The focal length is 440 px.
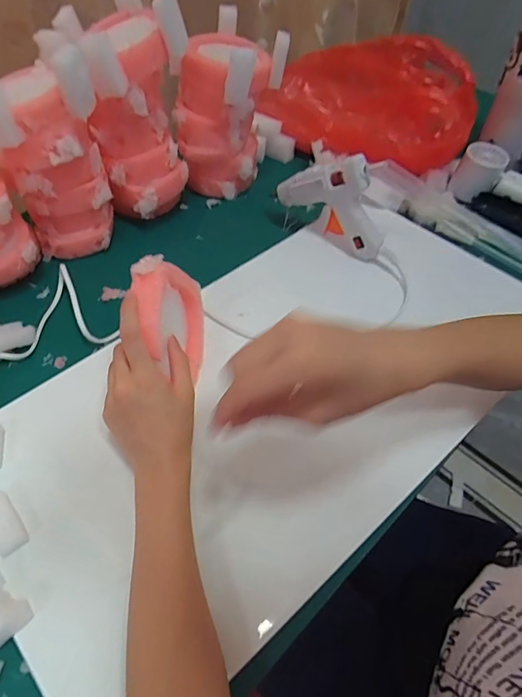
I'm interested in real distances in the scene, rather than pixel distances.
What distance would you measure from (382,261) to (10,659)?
514mm

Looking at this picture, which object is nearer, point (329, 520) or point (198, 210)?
point (329, 520)

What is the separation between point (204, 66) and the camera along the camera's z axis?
0.52m

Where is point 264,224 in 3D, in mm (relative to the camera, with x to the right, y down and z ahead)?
(2, -164, 614)

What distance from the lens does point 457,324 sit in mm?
333

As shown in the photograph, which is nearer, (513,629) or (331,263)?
(513,629)

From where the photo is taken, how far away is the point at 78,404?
386 millimetres

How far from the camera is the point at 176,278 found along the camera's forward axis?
14.68 inches

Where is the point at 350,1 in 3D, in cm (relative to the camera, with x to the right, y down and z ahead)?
(16.5, -66.1, 92.9)

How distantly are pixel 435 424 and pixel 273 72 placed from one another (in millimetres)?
438

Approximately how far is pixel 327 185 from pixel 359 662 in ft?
1.75

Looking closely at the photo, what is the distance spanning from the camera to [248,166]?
0.60 m

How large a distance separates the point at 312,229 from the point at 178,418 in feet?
1.11

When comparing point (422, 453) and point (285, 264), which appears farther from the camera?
point (285, 264)

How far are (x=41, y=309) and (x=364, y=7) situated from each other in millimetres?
907

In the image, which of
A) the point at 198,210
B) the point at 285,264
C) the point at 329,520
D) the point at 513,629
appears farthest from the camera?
the point at 198,210

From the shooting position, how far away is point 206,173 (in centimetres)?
60.7

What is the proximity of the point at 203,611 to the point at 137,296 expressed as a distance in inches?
9.09

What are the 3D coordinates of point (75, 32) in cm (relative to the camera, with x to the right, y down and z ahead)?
(-19.6, -32.8, 47.3)

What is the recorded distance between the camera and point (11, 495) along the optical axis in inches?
13.20

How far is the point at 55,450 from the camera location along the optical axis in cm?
36.2

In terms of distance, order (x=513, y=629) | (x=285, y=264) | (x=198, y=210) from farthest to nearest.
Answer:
(x=198, y=210), (x=285, y=264), (x=513, y=629)

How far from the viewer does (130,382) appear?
0.32 m
